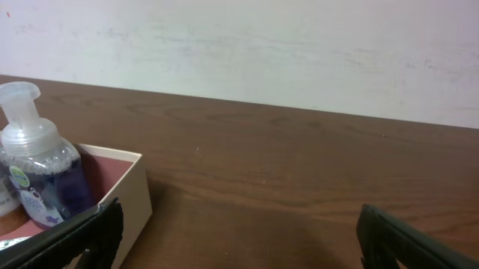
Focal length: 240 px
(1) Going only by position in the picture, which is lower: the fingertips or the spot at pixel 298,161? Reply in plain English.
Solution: In the picture, the fingertips appear lower than the spot at pixel 298,161.
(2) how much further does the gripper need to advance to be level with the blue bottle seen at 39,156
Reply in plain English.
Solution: Projected onto the approach axis, the distance from the fingertips to the blue bottle seen at 39,156 comes to 11.9 centimetres.
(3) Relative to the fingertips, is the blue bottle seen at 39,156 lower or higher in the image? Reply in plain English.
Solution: In the image, the blue bottle seen at 39,156 appears higher than the fingertips.
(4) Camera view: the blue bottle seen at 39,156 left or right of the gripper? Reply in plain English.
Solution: Relative to the end effector, the blue bottle seen at 39,156 falls on the left.
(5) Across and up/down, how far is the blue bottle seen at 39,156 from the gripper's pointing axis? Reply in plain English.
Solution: The in-plane displacement from the gripper axis to the blue bottle seen at 39,156 amounts to 18.3 centimetres to the left and 4.0 centimetres down.
